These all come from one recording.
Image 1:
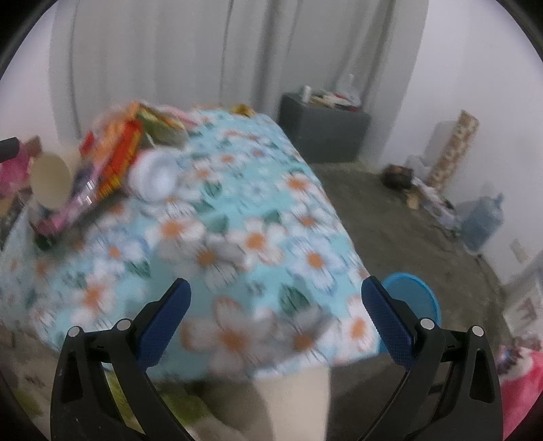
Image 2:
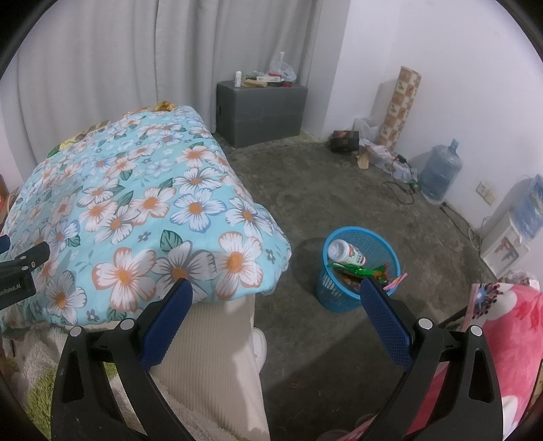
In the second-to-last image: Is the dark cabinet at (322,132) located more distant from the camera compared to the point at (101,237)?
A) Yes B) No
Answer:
A
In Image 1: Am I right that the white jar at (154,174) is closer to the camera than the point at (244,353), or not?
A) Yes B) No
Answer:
B
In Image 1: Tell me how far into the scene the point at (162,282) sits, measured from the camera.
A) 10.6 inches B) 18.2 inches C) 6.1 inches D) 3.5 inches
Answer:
C
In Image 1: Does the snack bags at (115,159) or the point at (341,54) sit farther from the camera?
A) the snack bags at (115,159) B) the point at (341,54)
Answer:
B
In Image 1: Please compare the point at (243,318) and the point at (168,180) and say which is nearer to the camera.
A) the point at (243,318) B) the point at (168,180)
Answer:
A
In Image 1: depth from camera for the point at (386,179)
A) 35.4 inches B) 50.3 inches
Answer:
B
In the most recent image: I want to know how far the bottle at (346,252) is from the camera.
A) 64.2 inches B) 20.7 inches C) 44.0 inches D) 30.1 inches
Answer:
B
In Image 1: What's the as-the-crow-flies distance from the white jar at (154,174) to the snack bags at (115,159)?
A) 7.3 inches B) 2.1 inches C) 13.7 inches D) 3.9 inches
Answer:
B
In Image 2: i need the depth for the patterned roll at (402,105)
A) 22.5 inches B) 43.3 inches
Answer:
B
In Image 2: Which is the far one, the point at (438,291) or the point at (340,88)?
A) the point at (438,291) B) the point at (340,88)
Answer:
B
